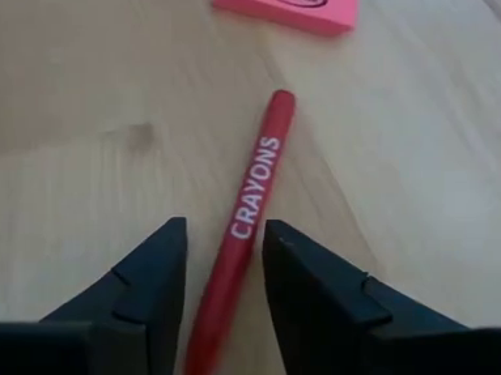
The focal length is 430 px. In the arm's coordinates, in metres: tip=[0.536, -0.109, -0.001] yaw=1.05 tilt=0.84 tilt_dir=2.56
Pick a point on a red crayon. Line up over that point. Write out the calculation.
Red crayon: at (238, 234)
Going straight down, the gripper lands at: (227, 240)
Error right in the image ~ 0.002 m
Error up in the image ~ 0.000 m
Image right, in the arm's axes = (cos(yaw), sin(yaw)) = (cos(1.05), sin(1.05)) = (0.498, 0.867)
Image up, in the arm's axes = (-sin(yaw), cos(yaw)) = (-0.867, 0.498)
Move = error right * image right + error up * image up = 0.002 * (0.498, 0.867) + 0.000 * (-0.867, 0.498) = (0.001, 0.002) m
New position = tip + move = (0.536, -0.109) + (0.001, 0.002) = (0.537, -0.107) m
Length of the move = sqrt(0.001**2 + 0.002**2) = 0.002 m
Lined up before moving (within 0.02 m)? 0.002 < 0.02, so yes
